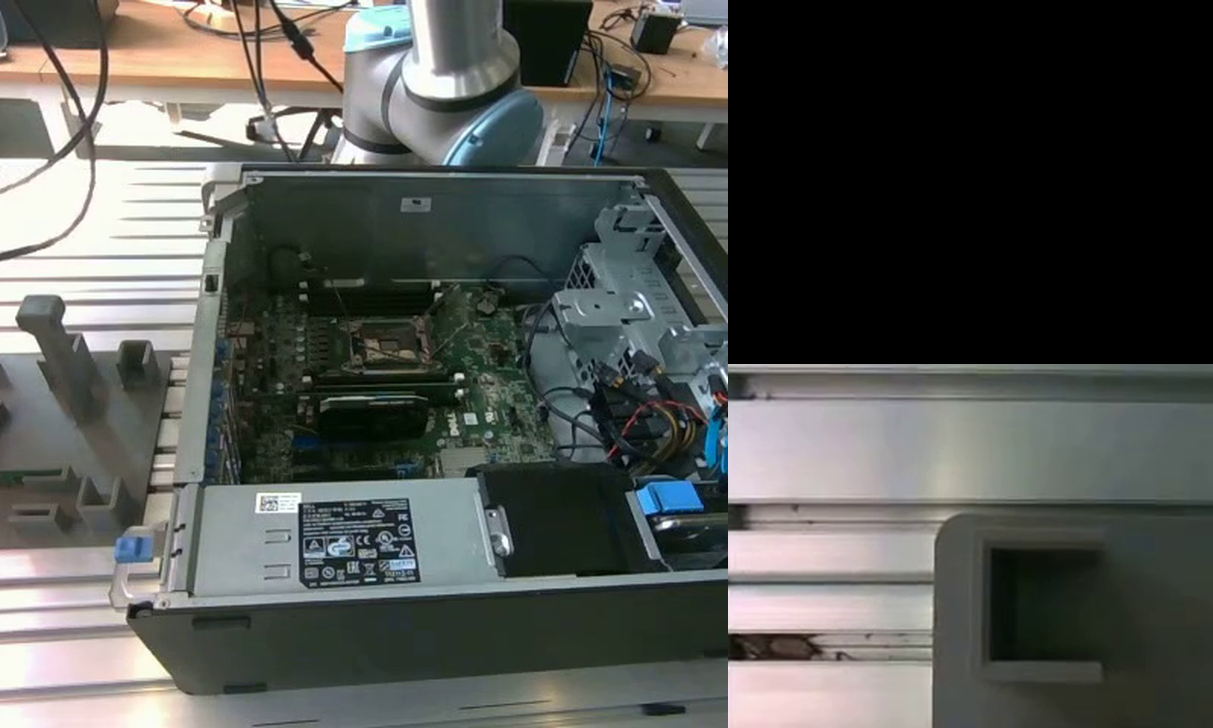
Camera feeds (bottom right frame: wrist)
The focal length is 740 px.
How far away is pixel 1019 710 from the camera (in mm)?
215

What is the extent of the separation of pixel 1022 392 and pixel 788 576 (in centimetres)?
9.1

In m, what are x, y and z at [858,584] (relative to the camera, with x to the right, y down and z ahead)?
(-0.034, 0.012, 0.232)

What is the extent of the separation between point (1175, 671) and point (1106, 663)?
0.021 metres

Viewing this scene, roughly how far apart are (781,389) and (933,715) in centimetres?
11.0

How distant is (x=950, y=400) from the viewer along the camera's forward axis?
23.3 cm

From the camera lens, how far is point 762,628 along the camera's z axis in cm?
23.3

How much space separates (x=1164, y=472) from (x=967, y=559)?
66 millimetres

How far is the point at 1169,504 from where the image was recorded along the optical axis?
224 mm

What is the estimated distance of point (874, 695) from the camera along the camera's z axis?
0.227 meters

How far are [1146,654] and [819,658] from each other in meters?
0.100

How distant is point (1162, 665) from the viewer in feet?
0.696

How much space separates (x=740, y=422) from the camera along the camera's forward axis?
9.40 inches

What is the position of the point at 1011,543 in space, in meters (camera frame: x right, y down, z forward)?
(0.011, 0.000, 0.185)

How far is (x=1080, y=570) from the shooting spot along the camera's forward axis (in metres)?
0.218

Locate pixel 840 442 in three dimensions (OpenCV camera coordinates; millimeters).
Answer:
(-39, -31, 235)

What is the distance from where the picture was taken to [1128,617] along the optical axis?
0.215 m
